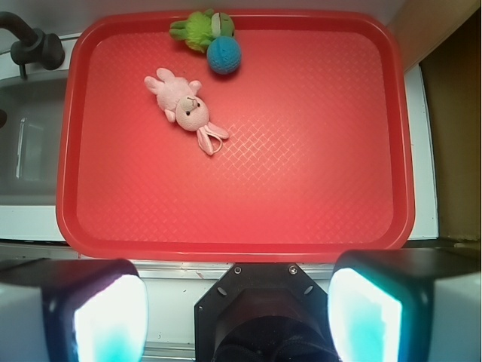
(1) What would you say the width of the blue ball is?
Solution: roughly 1.7 inches
(2) Where along the depth axis is the red tray, counting from the camera?
Solution: roughly 12.4 inches
(3) Camera distance of the blue ball?
Solution: roughly 12.0 inches
